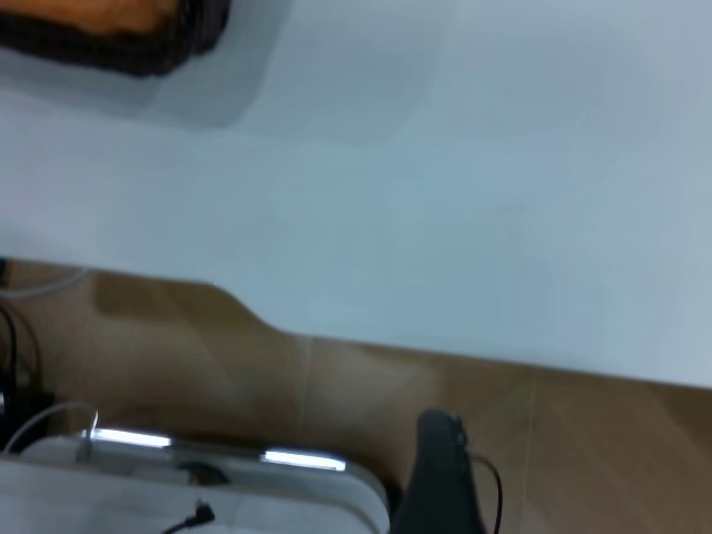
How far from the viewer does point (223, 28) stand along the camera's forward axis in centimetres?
41.4

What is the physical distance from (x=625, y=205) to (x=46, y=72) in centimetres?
36.6

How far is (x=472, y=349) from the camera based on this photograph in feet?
1.334

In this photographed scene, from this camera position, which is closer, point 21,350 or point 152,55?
point 152,55

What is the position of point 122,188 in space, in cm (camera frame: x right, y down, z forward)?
(-14.2, -5.3, 42.7)

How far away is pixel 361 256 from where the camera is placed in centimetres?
41.3

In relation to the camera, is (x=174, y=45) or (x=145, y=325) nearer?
(x=174, y=45)

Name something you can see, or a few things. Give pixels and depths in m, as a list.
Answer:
- black basket (135,50): 0.348 m
- brown floor (579,446): 1.024 m

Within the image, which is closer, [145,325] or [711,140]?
[711,140]

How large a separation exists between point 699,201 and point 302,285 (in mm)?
238

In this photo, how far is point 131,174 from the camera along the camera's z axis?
42.7cm

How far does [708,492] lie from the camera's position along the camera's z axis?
1.010m

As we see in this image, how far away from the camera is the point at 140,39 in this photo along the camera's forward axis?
0.350m

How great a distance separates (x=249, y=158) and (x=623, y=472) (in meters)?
0.846

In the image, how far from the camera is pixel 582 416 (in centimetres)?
102.5

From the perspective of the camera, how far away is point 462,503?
9.2cm

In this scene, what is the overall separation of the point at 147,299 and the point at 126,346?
3.15 inches

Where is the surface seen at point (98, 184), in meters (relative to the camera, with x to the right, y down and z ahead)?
(-0.158, -0.056, 0.428)
